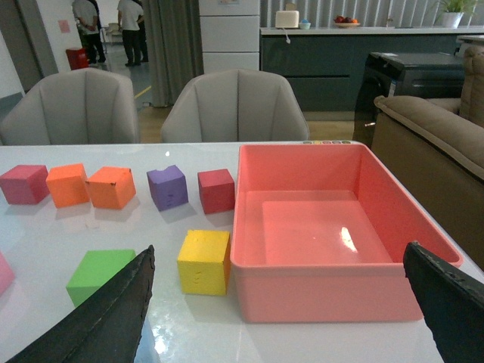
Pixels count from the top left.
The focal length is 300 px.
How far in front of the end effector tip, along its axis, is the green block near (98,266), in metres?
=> approx. 0.190 m
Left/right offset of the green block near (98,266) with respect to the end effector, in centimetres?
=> 18.5 cm to the left
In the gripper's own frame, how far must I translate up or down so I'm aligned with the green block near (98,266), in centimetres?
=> 20.0 cm down
